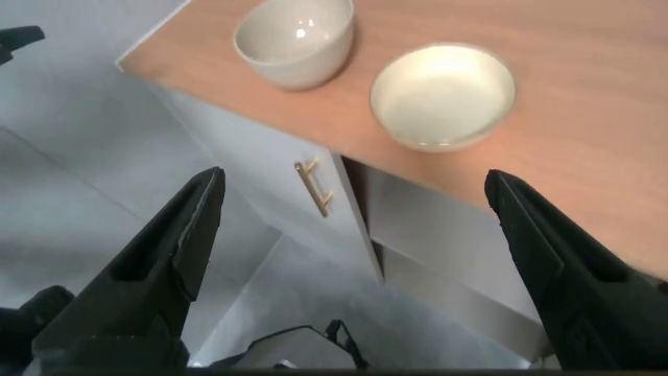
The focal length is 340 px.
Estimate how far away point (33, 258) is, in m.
0.607
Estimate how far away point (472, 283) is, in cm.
59.7
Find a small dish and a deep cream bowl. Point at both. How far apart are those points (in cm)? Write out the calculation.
Small dish: pixel (444, 90), depth ≈ 37.3 cm
Deep cream bowl: pixel (293, 34), depth ≈ 46.3 cm
Gap in the image plane ≈ 20.2 cm
Depth gap = 46.3 - 37.3 = 9.0 cm
Total distance = √(gap in the image plane² + depth gap²) = √(20.2² + 9.0²) = 22.1 cm
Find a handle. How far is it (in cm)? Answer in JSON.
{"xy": [305, 170], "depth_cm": 48.0}
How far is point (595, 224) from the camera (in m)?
0.262
